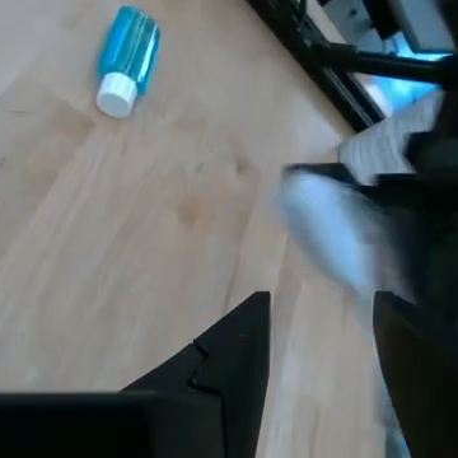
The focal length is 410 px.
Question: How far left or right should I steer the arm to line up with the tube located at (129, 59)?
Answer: 11.8 cm left

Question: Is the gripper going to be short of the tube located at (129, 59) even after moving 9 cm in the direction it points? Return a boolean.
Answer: true

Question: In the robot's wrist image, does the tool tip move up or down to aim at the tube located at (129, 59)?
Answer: up

